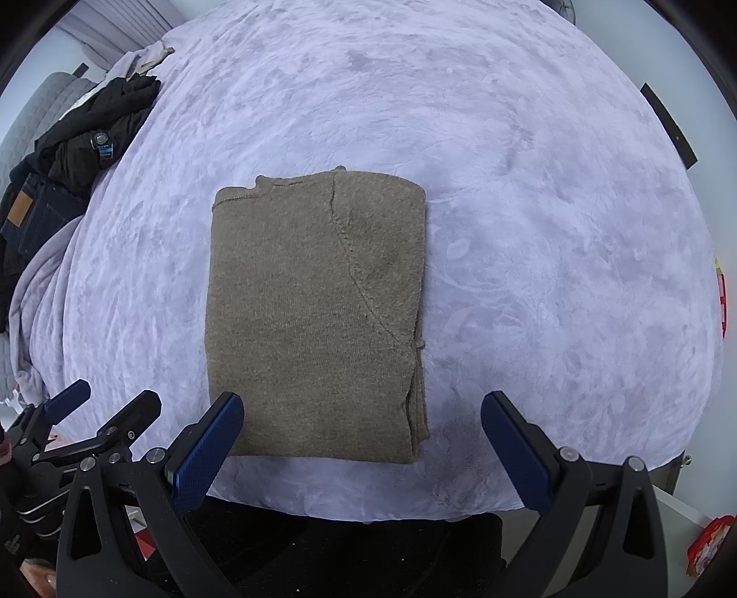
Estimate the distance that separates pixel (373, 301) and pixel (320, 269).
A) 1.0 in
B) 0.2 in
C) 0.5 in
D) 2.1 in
D) 2.1 in
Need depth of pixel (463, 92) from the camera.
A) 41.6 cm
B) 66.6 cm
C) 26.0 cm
C) 26.0 cm
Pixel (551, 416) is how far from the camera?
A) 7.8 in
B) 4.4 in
A) 7.8 in
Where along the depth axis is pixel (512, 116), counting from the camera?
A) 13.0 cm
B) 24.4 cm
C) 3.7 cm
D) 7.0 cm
B) 24.4 cm
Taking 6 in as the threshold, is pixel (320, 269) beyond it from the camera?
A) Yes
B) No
A) Yes
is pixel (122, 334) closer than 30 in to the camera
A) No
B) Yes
B) Yes
